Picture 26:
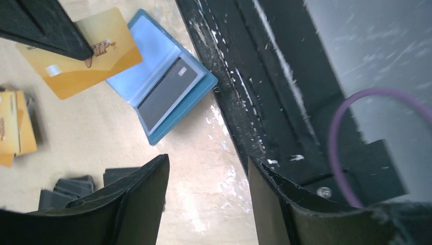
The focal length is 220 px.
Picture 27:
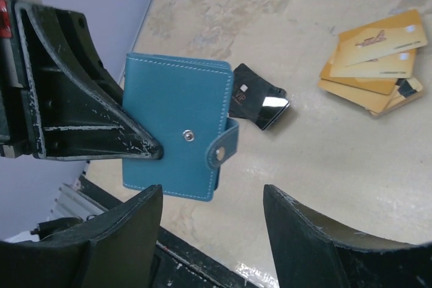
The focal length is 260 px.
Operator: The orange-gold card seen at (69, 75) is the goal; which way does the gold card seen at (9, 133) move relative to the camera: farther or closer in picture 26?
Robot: closer
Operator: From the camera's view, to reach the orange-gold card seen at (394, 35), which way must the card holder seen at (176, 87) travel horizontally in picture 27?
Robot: right
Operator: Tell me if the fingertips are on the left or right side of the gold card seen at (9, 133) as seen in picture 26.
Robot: right
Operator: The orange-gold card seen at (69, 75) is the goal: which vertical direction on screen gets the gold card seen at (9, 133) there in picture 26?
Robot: up
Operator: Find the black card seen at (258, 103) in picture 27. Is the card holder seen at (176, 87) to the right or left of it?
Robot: left
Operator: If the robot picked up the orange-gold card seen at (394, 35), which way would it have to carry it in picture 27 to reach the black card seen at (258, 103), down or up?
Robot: down
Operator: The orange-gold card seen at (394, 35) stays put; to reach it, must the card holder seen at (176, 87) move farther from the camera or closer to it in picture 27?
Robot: farther
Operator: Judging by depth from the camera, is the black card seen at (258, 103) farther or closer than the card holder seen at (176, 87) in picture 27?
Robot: farther
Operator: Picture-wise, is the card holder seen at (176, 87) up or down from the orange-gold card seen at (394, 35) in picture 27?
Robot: down
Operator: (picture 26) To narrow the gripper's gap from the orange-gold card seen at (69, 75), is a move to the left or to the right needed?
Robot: left
